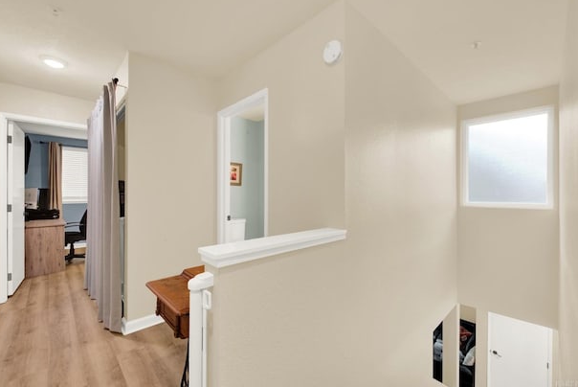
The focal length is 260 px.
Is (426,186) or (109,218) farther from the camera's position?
(426,186)

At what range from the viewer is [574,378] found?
1.56m

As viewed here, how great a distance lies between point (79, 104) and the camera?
344cm

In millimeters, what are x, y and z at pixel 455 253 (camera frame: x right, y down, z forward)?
(2318, 836, 3723)

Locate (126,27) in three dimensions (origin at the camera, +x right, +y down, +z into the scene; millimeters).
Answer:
(-1254, -1282, 1987)

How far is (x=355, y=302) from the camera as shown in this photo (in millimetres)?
1824

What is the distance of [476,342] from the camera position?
4444mm

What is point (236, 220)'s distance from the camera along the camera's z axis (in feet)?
12.9

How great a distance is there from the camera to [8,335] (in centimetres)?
224

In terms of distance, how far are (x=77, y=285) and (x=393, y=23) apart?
15.5ft

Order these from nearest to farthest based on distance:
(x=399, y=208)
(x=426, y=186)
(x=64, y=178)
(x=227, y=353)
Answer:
(x=227, y=353)
(x=399, y=208)
(x=426, y=186)
(x=64, y=178)

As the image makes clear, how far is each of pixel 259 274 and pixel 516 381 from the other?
5.49 m

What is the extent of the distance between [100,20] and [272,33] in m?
1.28

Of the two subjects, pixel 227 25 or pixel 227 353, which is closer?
pixel 227 353

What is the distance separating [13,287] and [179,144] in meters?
2.91

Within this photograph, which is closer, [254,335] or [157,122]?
[254,335]

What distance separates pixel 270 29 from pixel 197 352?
7.11 feet

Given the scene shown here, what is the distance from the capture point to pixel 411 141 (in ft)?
8.48

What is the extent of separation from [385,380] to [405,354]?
40 centimetres

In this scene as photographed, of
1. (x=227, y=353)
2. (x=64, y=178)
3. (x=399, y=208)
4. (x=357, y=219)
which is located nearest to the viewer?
(x=227, y=353)

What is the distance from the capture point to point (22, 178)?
3541mm

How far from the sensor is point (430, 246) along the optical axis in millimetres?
2961

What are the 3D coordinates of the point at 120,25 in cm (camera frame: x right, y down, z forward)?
(-129, -128, 196)
